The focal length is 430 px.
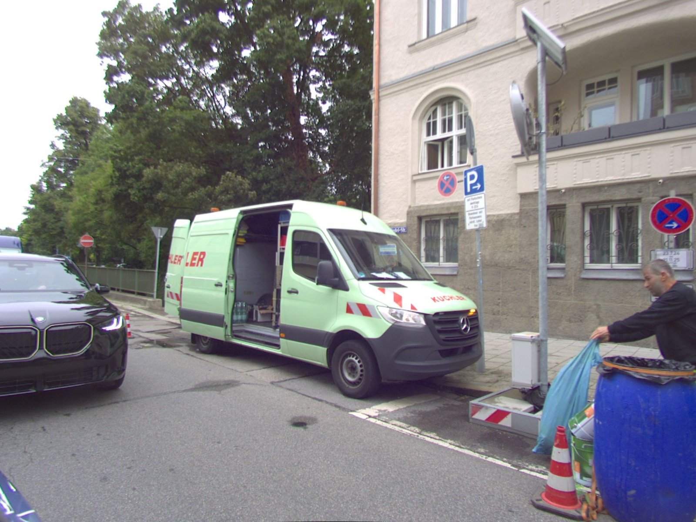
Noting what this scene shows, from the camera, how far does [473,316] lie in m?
5.38

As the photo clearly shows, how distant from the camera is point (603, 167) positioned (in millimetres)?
8648

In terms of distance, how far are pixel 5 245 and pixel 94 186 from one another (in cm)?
1488

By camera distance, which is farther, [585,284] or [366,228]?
[585,284]

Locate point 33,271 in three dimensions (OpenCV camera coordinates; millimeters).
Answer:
(-4471, 141, 6019)

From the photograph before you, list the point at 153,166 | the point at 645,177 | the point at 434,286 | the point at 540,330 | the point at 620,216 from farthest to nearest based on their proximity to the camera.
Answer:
the point at 153,166 → the point at 540,330 → the point at 620,216 → the point at 645,177 → the point at 434,286

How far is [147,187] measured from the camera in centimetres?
1991

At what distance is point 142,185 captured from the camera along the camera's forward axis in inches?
787

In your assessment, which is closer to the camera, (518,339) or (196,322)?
(196,322)

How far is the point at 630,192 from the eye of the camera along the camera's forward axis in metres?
8.44

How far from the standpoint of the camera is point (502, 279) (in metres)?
10.1

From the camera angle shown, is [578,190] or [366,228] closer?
[366,228]

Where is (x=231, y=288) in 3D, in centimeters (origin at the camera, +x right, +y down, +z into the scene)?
(-197, 45, 725)

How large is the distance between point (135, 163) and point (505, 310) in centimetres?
1772

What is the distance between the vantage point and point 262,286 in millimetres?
7929

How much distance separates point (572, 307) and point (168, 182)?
695 inches

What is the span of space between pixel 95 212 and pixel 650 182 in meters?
30.4

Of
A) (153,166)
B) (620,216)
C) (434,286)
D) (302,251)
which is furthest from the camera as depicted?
(153,166)

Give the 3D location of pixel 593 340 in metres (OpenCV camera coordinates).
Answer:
(4.83, 1.52, 8.72)

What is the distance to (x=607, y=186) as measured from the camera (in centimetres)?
861

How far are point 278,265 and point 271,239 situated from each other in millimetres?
1291

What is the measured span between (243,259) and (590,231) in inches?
274

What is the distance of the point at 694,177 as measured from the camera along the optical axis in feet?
25.4
